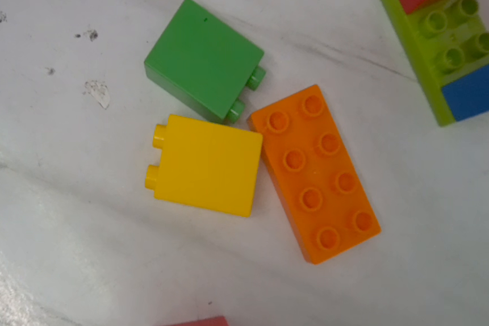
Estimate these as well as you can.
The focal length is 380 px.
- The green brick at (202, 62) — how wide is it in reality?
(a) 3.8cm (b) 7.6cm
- a
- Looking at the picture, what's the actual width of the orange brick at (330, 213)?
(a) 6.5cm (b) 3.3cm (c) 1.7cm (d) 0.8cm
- b
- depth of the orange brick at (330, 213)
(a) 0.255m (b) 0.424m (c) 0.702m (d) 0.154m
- d
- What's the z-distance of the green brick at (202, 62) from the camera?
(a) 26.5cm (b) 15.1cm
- b
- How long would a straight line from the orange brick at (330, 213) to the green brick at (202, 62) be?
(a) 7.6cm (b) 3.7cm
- a
